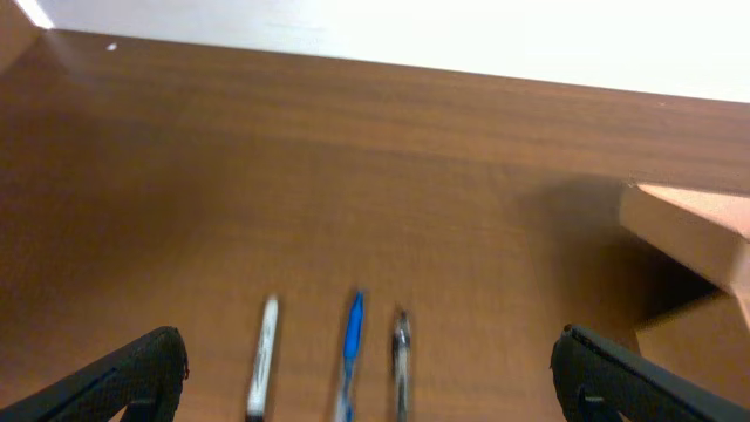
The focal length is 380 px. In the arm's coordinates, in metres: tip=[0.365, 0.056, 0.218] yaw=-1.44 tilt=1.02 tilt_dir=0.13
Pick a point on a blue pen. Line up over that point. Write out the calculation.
Blue pen: pixel (355, 328)
Where the gripper would land: (369, 417)
Gap right in the picture: about -0.013 m
Gap up in the picture: about 0.063 m
Picture right, in the arm's axes = (cos(yaw), sin(yaw)) = (cos(-1.44), sin(-1.44)) = (0.130, -0.991)
Picture up, in the arm's axes = (-sin(yaw), cos(yaw)) = (0.991, 0.130)
Move = gap right * picture right + gap up * picture up = -0.013 * (0.130, -0.991) + 0.063 * (0.991, 0.130) = (0.061, 0.021) m
Goal = tip + move = (0.365, 0.056) + (0.061, 0.021) = (0.426, 0.077) m
Length of the move = sqrt(0.061^2 + 0.021^2) = 0.065 m
Lined up to begin with (within 0.02 m)? 0.065 >= 0.02, so no
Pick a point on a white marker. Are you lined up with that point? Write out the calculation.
White marker: pixel (261, 373)
Where the gripper would land: (369, 417)
Gap right in the picture: about -0.083 m
Gap up in the picture: about 0.028 m
Picture right, in the arm's axes = (cos(yaw), sin(yaw)) = (cos(-1.44), sin(-1.44)) = (0.130, -0.991)
Picture up, in the arm's axes = (-sin(yaw), cos(yaw)) = (0.991, 0.130)
Move = gap right * picture right + gap up * picture up = -0.083 * (0.130, -0.991) + 0.028 * (0.991, 0.130) = (0.017, 0.086) m
Goal = tip + move = (0.365, 0.056) + (0.017, 0.086) = (0.382, 0.142) m
Length of the move = sqrt(0.017^2 + 0.086^2) = 0.088 m
Lined up (within 0.02 m)? 0.088 >= 0.02, so no
